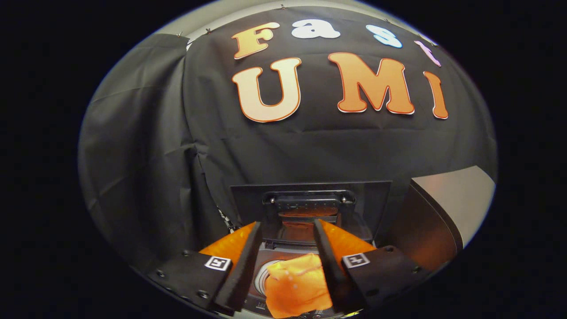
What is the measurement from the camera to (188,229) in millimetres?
561

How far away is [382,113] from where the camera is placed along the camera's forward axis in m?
0.46

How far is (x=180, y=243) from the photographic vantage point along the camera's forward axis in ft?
1.64

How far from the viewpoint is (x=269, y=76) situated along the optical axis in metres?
0.51

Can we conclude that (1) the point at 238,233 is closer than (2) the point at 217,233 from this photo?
Yes

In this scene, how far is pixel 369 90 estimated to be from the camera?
0.43 metres

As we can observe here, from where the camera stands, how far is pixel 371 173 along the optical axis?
57.5 cm

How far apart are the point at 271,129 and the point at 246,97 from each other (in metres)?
0.21

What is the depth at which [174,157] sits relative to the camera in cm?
52.7

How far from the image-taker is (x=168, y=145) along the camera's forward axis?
49.6 centimetres

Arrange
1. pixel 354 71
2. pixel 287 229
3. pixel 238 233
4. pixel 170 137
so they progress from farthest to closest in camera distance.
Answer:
pixel 170 137 → pixel 354 71 → pixel 287 229 → pixel 238 233

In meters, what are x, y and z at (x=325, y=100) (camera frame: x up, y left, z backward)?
(0.290, -0.148, -0.501)

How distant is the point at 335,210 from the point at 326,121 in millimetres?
401

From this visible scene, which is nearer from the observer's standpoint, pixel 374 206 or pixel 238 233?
pixel 238 233

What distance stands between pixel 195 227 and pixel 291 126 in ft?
2.54

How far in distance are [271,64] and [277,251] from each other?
2.678ft

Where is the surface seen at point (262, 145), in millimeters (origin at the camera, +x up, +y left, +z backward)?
(104, 112, -656)

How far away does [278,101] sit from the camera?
0.55 metres

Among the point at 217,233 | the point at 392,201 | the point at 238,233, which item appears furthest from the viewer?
the point at 217,233

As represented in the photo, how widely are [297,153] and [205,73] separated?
710mm

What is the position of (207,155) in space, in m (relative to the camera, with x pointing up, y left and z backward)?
(0.055, 0.407, -0.657)

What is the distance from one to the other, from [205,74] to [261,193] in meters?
0.77

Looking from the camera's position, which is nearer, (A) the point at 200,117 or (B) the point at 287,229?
(B) the point at 287,229
